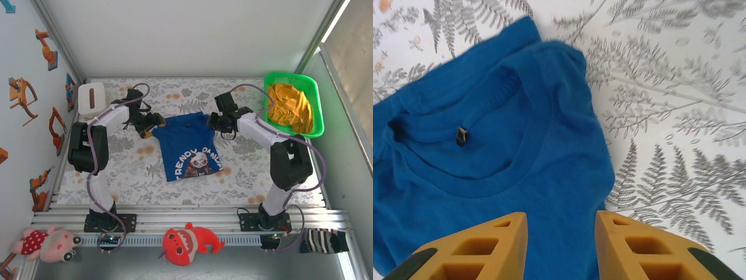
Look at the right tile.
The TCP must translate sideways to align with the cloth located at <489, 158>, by 0.063 m left.
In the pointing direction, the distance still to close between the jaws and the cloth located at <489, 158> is 0.106 m.
